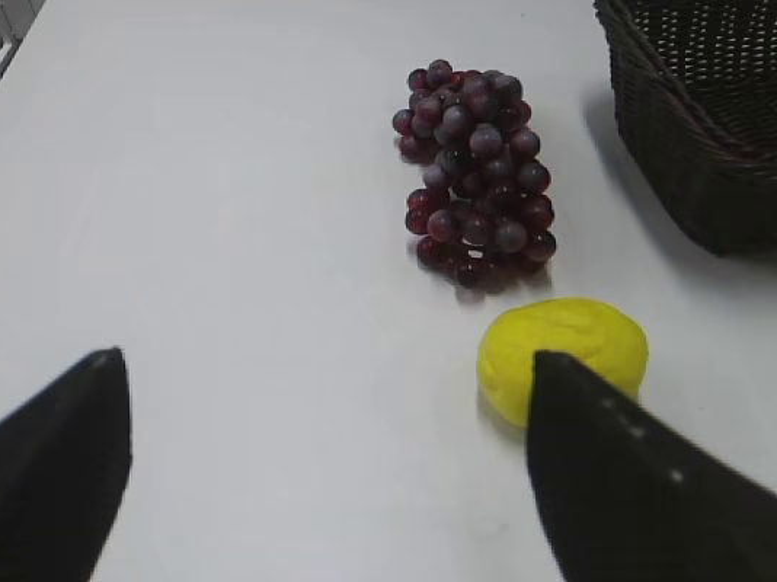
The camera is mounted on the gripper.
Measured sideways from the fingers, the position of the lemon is 0.125 m to the right.
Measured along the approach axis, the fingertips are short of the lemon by 0.202 m.
